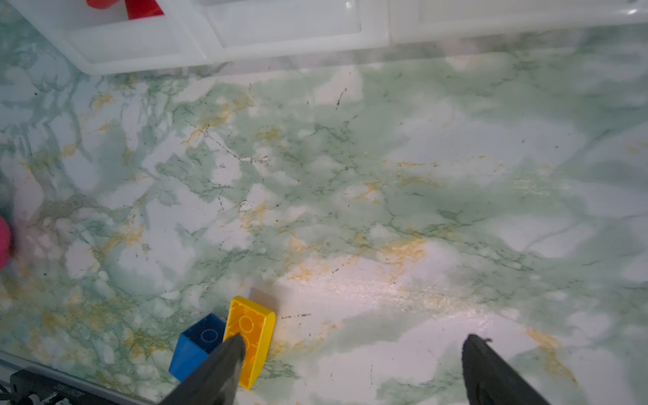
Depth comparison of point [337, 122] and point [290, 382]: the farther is point [290, 382].
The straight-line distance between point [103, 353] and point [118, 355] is 2cm.
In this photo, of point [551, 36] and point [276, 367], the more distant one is point [276, 367].
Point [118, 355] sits 30cm from the camera.
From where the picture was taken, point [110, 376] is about 31cm away.
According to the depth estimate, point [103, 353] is 31cm from the camera.
